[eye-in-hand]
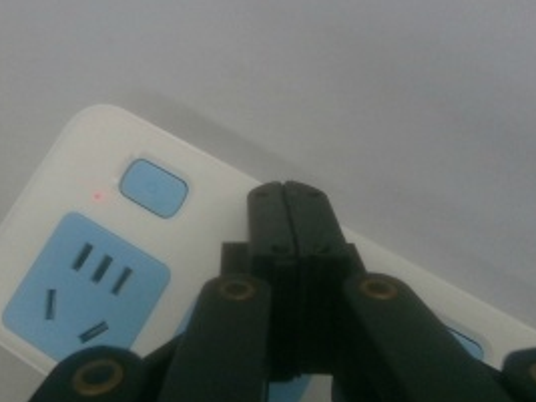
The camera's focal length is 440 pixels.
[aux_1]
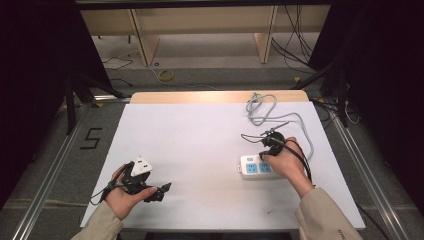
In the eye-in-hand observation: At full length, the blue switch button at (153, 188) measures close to 0.019 meters.
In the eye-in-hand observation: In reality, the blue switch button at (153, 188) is 0.011 meters wide.
